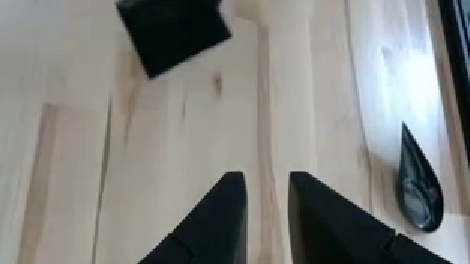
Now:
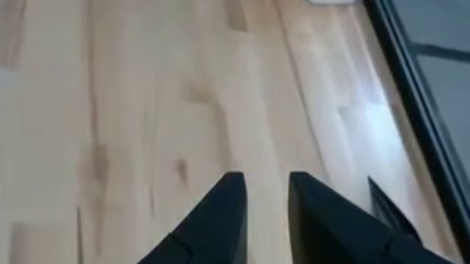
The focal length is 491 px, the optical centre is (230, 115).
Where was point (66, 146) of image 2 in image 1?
[106, 36]
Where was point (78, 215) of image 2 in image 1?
[110, 106]
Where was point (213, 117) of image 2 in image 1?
[257, 36]
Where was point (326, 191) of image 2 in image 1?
on the gripper
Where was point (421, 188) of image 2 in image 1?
[451, 144]
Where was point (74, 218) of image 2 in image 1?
[105, 109]
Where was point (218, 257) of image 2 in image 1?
on the gripper
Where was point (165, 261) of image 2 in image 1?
on the gripper
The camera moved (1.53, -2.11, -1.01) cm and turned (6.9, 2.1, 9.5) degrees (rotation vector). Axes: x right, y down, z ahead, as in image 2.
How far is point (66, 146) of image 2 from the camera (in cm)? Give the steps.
Match in image 1: (106, 36)
Lens distortion: small
With the camera's turn undone = (106, 36) rotated by (-6.9, -2.1, -9.5) degrees = (81, 118)
Disparity in y = 118 - 146 = -28 px
Pixels from centre = 118 - 115 = 3 px
Depth = (focal length × move down - pixels from centre × move ahead) / disparity = (491 × (-2.11) - 3 × (-1.01)) / (-28) = (-1036.01 - (-3.03)) / (-28) = -1032.98 / (-28) = 36.9 cm
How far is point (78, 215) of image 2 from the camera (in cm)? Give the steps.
Match in image 1: (110, 106)
Lens distortion: small
With the camera's turn undone = (110, 106) rotated by (-6.9, -2.1, -9.5) degrees = (95, 187)
Disparity in y = 187 - 215 = -28 px
Pixels from centre = 187 - 115 = 72 px
Depth = (focal length × move down - pixels from centre × move ahead) / disparity = (491 × (-2.11) - 72 × (-1.01)) / (-28) = (-1036.01 - (-72.72)) / (-28) = -963.29 / (-28) = 34.4 cm
